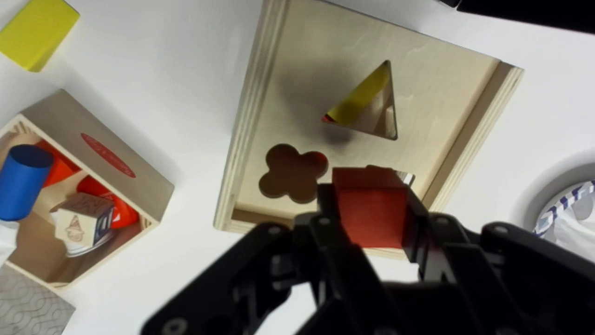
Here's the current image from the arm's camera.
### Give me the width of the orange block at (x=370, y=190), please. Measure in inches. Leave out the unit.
1.2

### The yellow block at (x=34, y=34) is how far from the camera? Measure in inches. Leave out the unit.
10.3

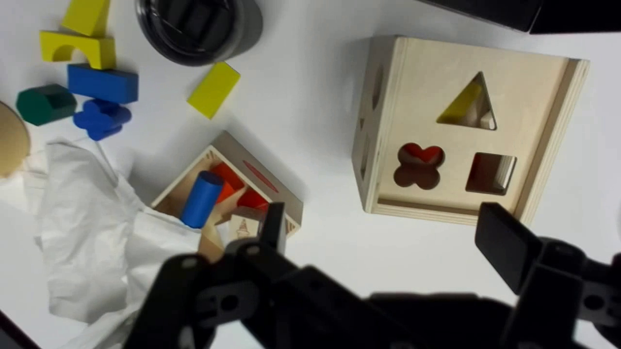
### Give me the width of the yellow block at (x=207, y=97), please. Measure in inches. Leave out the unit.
1.2

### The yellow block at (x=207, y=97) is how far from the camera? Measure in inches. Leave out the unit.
15.3

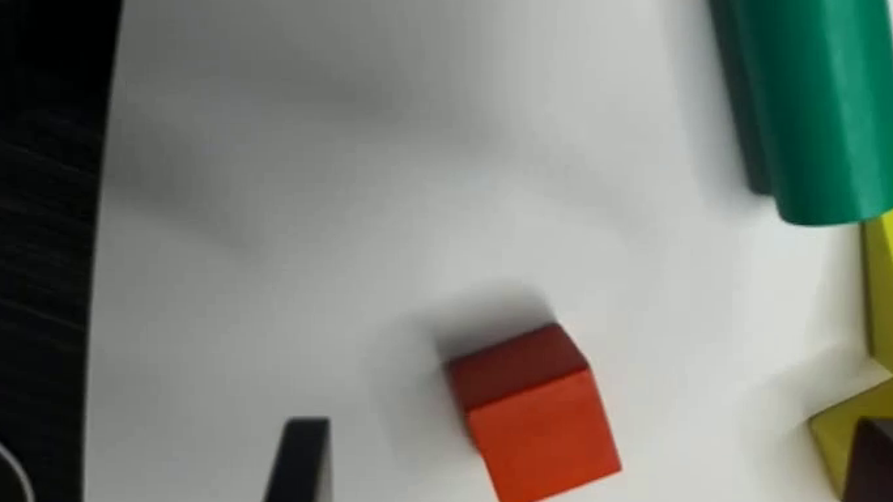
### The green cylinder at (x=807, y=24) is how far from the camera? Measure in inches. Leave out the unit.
7.9

